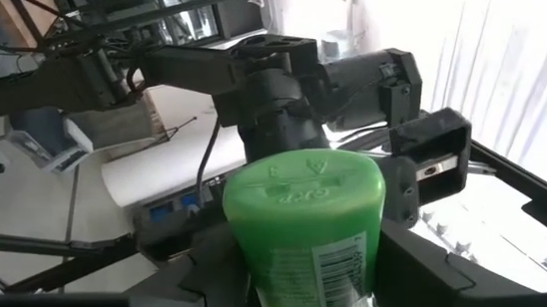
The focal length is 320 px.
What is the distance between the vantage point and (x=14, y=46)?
4.789 feet

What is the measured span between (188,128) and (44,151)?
3107mm

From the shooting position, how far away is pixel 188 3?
172.8cm

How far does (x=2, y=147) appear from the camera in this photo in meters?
2.368

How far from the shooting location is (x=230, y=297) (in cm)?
7.5

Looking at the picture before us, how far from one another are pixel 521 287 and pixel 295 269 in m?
0.045

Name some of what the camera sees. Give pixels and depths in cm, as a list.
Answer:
- green bottle [306,236]: 7.2 cm

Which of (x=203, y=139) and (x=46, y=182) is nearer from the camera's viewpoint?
(x=46, y=182)

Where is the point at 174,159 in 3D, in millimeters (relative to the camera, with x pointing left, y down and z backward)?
(1482, 100, -4863)

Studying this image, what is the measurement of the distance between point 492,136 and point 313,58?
6.282ft

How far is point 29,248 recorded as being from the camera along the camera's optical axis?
1.863 ft

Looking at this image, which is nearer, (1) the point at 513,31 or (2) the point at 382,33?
(1) the point at 513,31

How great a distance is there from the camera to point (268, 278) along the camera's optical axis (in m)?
0.080

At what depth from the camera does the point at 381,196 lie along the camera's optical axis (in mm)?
75

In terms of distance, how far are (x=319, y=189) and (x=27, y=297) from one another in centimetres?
5.6

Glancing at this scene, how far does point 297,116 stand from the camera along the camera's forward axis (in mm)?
209

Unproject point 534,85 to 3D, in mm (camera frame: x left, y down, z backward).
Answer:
(-1179, -309, -1434)

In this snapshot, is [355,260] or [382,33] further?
[382,33]
